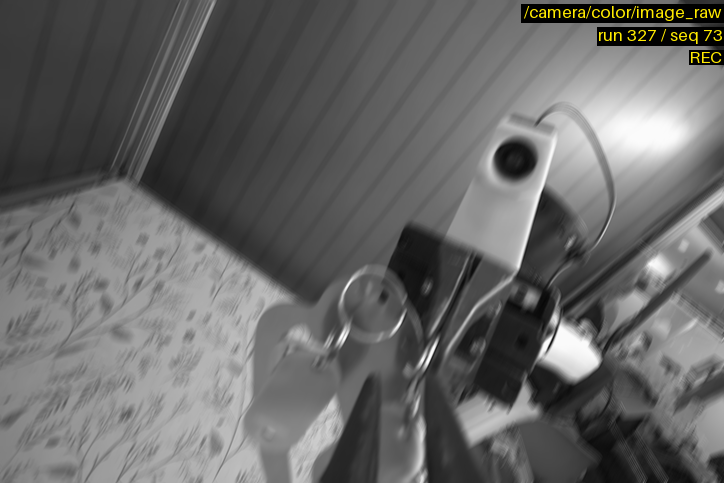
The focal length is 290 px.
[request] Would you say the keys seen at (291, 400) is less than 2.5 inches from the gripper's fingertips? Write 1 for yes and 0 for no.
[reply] 1
